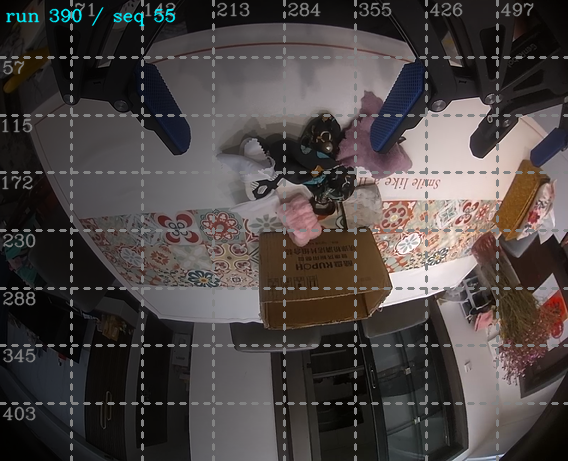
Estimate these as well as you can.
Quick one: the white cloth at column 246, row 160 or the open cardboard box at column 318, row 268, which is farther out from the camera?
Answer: The open cardboard box.
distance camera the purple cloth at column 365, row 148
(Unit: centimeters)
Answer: 29.9 centimetres.
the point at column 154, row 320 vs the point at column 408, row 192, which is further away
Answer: The point at column 154, row 320.
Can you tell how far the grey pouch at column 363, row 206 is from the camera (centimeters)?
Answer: 39.1 centimetres.
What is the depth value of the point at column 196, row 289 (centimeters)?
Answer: 59.3 centimetres.
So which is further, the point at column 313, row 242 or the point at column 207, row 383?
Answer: The point at column 207, row 383.
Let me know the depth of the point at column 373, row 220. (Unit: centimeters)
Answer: 40.5 centimetres.
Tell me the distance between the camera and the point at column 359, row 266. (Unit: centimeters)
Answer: 37.1 centimetres.
